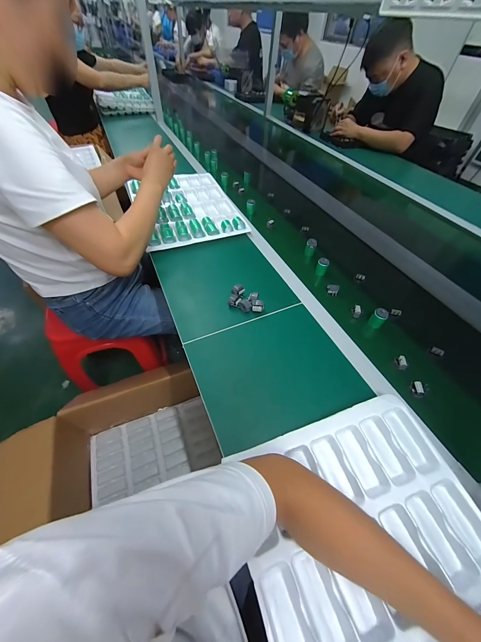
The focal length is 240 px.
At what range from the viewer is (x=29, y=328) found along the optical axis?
50.89 inches

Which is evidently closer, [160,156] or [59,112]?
[160,156]

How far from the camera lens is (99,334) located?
72.8cm

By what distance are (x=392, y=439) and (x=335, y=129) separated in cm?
157.9

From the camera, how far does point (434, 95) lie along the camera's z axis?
120.4cm

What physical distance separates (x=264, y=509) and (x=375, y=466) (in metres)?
0.21

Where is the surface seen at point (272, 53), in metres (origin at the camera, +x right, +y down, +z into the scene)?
(0.184, -1.529, 1.372)

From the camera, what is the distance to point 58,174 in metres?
0.42

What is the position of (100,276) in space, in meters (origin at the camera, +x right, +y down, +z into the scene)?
(-0.377, -0.119, 0.649)

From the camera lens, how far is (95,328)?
712mm

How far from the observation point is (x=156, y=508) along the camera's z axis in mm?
185

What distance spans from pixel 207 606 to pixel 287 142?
2095mm

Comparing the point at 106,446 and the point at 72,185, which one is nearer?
the point at 72,185

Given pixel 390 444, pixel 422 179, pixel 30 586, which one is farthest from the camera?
pixel 422 179

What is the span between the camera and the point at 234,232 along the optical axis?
0.73 meters

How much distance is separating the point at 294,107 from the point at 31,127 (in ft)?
5.20

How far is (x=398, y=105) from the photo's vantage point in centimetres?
128.9

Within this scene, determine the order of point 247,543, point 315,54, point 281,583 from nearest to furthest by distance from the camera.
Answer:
1. point 247,543
2. point 281,583
3. point 315,54

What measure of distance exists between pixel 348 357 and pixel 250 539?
0.37m

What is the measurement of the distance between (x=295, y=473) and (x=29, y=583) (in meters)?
0.26

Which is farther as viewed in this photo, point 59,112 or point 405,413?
point 59,112

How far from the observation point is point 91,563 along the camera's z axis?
0.426 ft

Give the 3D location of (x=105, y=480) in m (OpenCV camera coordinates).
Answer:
(-0.458, 0.539, 0.813)
